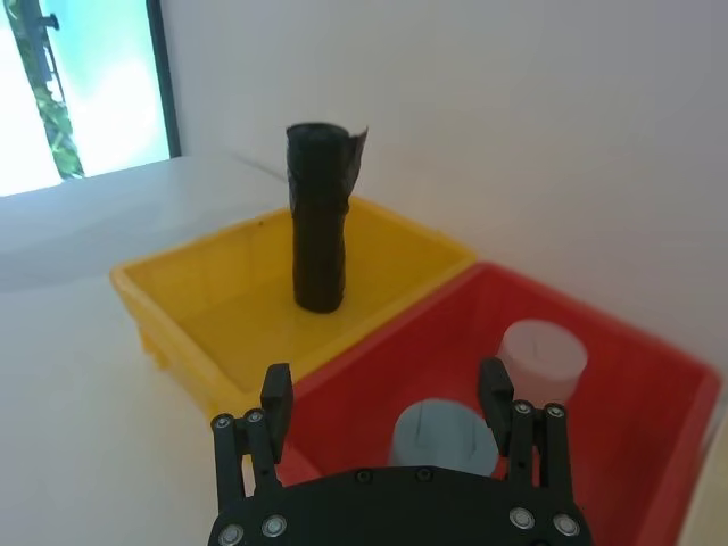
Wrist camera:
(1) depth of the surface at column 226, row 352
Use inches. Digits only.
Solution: 14.2
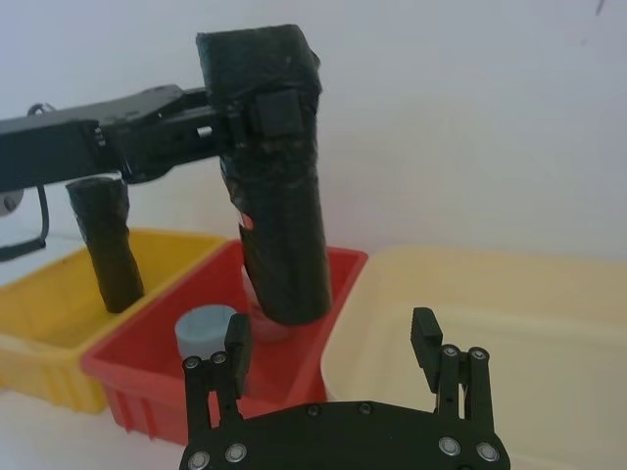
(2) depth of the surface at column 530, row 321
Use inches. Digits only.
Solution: 16.4
